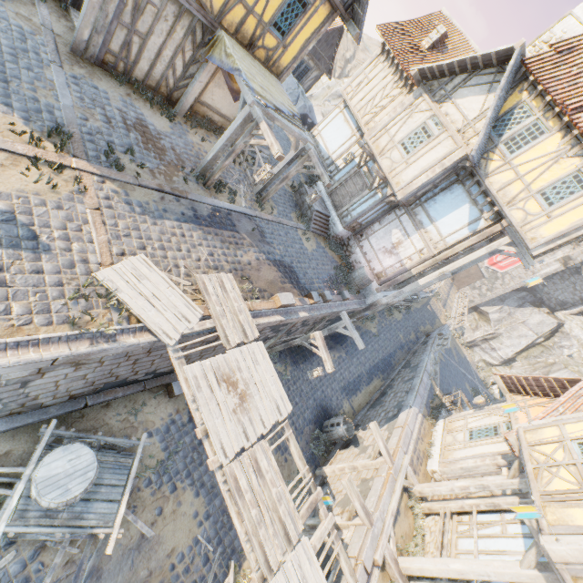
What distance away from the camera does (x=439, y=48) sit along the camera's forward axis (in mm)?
14734

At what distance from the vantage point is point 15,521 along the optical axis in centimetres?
531

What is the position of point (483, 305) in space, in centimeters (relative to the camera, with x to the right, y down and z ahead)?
(2822, 208, 4291)

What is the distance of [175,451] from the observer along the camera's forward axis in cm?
844

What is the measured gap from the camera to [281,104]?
9711 millimetres

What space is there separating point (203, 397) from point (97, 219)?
448cm

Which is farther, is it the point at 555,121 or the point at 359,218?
the point at 359,218

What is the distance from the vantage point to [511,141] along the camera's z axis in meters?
11.3

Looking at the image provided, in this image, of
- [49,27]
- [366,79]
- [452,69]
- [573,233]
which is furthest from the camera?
[366,79]

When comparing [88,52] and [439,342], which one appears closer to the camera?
[88,52]

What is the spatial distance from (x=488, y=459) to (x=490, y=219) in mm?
9430

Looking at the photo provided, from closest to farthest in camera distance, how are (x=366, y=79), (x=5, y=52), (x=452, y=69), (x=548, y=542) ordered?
(x=548, y=542)
(x=5, y=52)
(x=452, y=69)
(x=366, y=79)

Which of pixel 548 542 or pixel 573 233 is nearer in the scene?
pixel 548 542

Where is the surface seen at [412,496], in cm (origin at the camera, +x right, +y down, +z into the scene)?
(413, 700, 998)

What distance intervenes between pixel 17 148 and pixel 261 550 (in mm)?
9072

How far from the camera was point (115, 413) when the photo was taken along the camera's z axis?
780cm

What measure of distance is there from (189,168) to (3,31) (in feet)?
16.0

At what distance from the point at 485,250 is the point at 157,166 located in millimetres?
12802

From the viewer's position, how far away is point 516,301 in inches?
1644

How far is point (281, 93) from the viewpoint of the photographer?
1033cm

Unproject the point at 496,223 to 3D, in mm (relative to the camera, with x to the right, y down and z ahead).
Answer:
(8589, -2850, 12242)

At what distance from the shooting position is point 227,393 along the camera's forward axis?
6.40 m

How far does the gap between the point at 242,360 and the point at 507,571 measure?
747 cm
